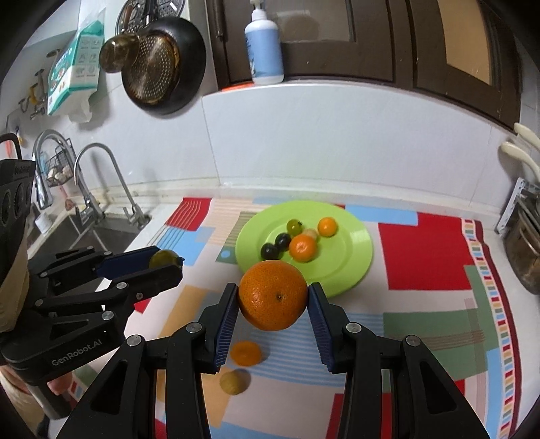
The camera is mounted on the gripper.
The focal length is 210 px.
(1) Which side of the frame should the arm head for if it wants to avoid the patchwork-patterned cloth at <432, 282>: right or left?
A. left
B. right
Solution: A
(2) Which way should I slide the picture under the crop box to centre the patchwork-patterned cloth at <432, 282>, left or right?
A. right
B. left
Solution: B
